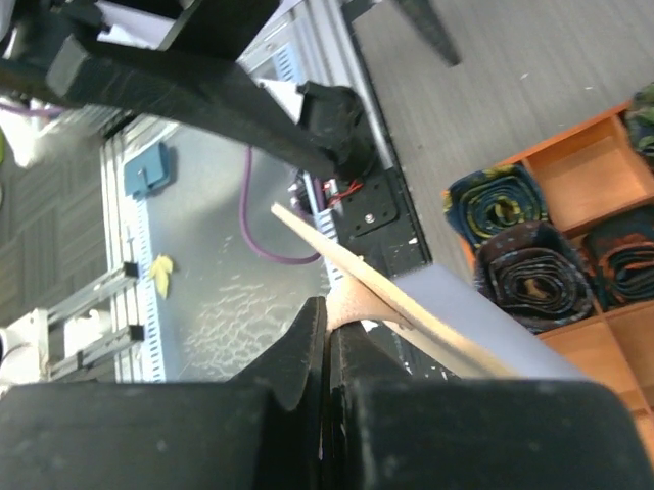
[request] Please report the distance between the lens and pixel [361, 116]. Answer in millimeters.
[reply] The camera is 596 millimeters from pixel [361, 116].
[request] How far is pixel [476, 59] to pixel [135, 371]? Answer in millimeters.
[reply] Roughly 703 millimeters.
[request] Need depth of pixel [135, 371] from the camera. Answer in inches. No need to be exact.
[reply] 29 inches or so.
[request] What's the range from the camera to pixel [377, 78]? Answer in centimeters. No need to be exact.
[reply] It's 61 centimeters away.
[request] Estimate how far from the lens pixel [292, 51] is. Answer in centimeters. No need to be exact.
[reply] Pixel [292, 51] sits about 70 centimeters away.
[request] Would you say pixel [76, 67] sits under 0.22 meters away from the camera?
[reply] yes
